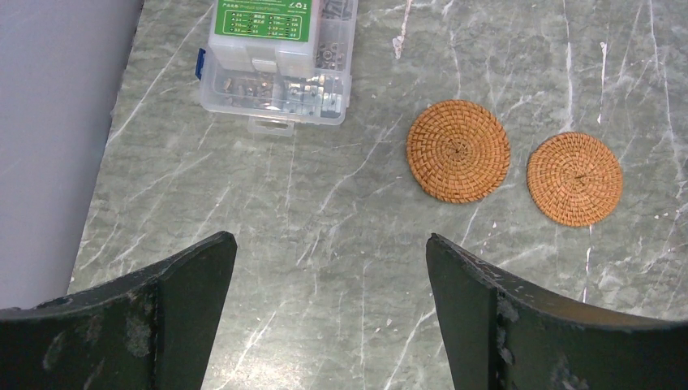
### depth check: the brown coaster at (x=457, y=142) vs the green label at (x=276, y=19), which is farther
Answer in a sentence.
Between the brown coaster at (x=457, y=142) and the green label at (x=276, y=19), the one lying at greater depth is the brown coaster.

### Ignore everything else; how wide is the brown coaster at (x=457, y=142)? Answer in a sentence.
In reality, the brown coaster at (x=457, y=142) is 10.7 cm wide.

